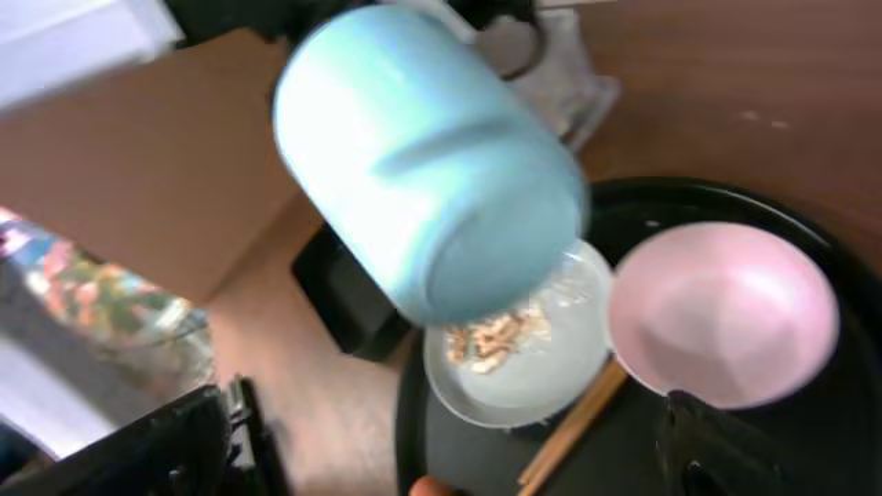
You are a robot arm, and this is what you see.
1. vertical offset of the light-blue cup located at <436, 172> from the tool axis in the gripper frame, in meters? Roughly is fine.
0.04 meters up
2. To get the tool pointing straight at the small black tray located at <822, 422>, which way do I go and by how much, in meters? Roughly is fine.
0.21 meters to the right; 0.12 meters down
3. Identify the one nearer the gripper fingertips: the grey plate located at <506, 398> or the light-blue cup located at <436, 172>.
the light-blue cup
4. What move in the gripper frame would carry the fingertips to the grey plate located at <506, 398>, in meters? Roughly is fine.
0.06 meters to the right; 0.20 meters down; 0.22 meters forward
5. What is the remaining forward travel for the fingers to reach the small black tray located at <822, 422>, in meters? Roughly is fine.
0.11 meters
